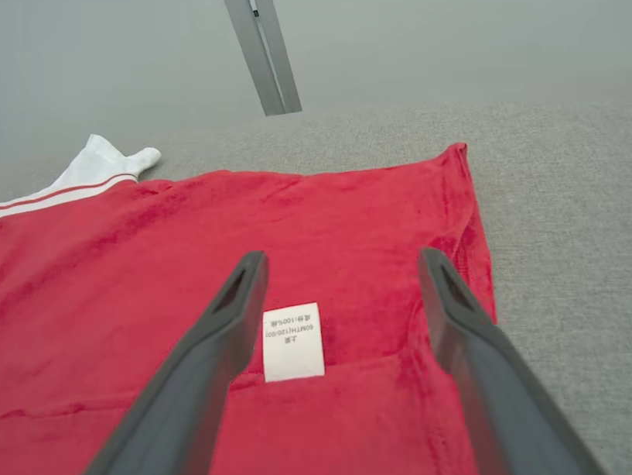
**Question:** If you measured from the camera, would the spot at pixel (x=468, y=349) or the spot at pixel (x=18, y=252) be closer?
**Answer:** The spot at pixel (x=468, y=349) is the nearer one.

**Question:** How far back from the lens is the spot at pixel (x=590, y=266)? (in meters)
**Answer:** About 0.186 meters from the camera.

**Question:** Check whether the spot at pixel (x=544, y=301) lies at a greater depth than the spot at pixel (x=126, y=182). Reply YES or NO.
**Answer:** NO.

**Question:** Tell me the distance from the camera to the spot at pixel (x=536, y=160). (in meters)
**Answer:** Roughly 0.254 meters.

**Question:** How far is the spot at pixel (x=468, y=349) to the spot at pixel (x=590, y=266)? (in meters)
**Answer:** Around 0.155 meters.

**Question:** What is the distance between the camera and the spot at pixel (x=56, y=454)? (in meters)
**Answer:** Depth: 0.181 meters.

